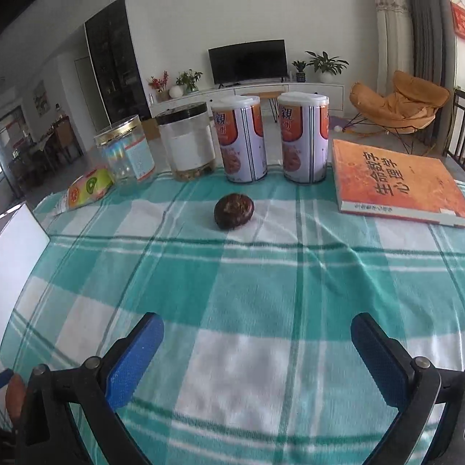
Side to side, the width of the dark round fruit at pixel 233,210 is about 5 centimeters.
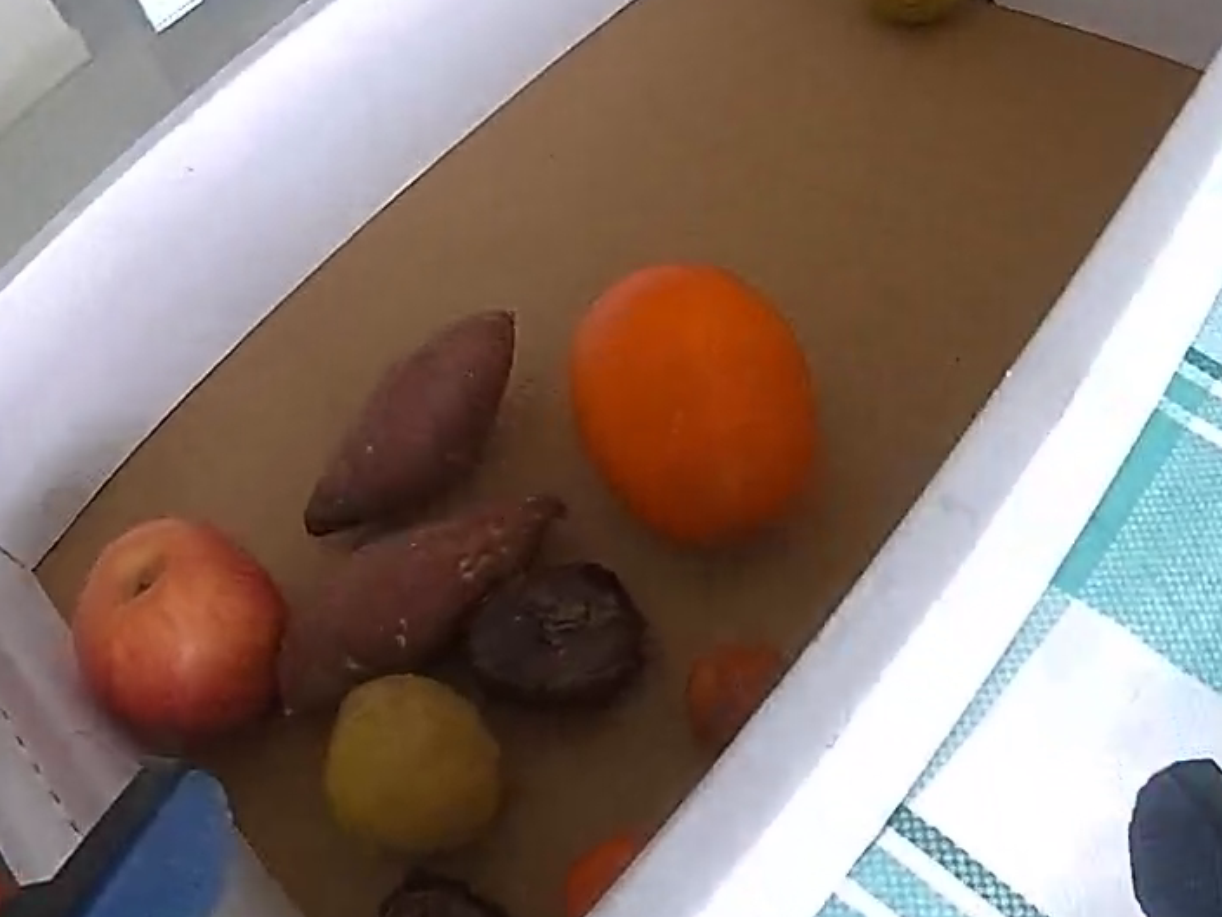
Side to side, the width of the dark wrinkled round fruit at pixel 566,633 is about 5 centimeters.
